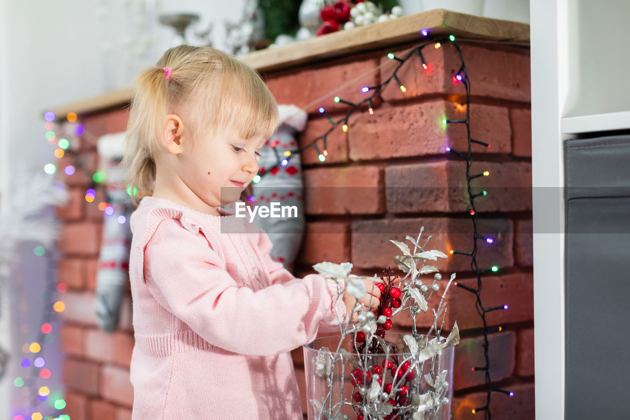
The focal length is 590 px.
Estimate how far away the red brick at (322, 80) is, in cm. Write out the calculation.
Endpoints: (266, 84), (379, 62)
Real size ≈ 22.0 cm
Size in pixels = √((379 - 266)² + (84 - 62)²) = 115 px
Distance = focal length · real size / size in pixels = 590 · 22.0 / 115 = 112.9 cm
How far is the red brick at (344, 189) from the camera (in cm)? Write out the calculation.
Endpoints: (305, 193), (384, 188)
Real size ≈ 14.7 cm
Size in pixels = √((384 - 305)² + (193 - 188)²) = 79 px
Distance = focal length · real size / size in pixels = 590 · 14.7 / 79 = 109.8 cm
